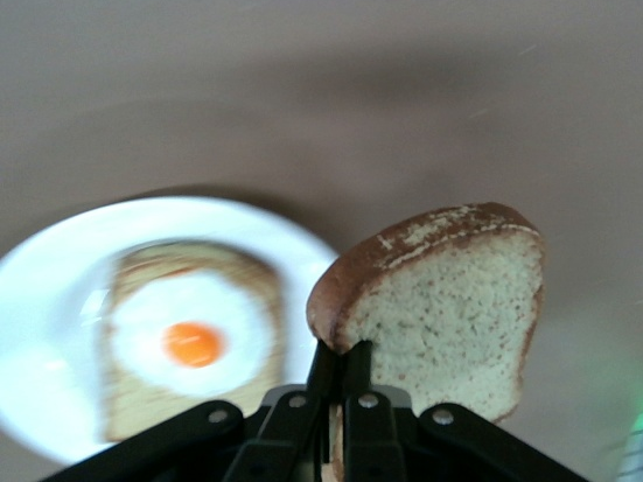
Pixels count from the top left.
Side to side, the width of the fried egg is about 9.7 centimetres.
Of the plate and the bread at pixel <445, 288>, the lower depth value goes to the bread.
